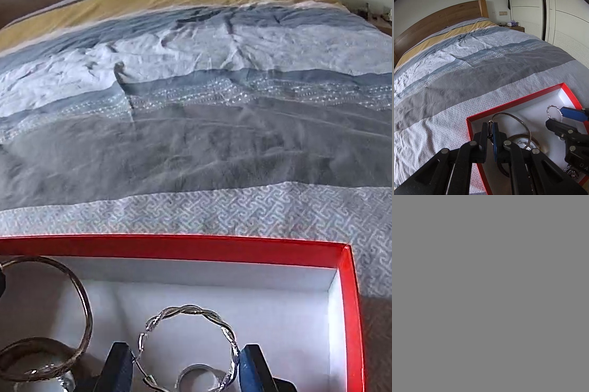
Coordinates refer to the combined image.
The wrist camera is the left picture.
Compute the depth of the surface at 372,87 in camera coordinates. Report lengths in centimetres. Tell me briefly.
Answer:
That's 35.2 centimetres.
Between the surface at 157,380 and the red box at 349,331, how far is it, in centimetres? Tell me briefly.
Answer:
About 8.7 centimetres apart.
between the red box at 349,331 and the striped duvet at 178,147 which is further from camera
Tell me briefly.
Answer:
The farther one is the striped duvet.
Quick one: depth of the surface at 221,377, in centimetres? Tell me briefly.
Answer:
12.6 centimetres.
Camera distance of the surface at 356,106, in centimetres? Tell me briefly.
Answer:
Roughly 30.9 centimetres from the viewpoint.
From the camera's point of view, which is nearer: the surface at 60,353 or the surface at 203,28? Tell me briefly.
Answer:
Closer: the surface at 60,353
